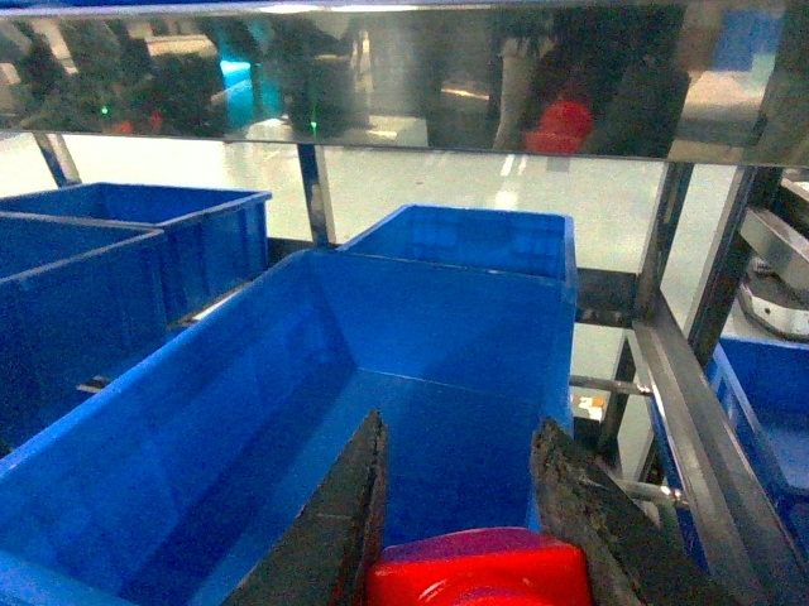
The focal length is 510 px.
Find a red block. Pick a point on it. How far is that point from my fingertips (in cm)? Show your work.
Where the fingertips would meet: at (456, 429), depth ≈ 10.1 cm
Red block: at (479, 572), depth ≈ 7.0 cm
Forward = object depth − fingertip depth = 7.0 − 10.1 = -3.1 cm
Right of the fingertips ≈ 0.0 cm
Down from the fingertips ≈ 1.3 cm
Straight-line distance = √(forward² + right² + down²) = √((-3.1)² + 0.0² + 1.3²) = 3.4 cm
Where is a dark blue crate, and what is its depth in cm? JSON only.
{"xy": [190, 417], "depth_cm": 45.2}
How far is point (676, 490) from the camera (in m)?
0.550
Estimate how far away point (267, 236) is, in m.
1.129
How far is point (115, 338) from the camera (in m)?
0.730
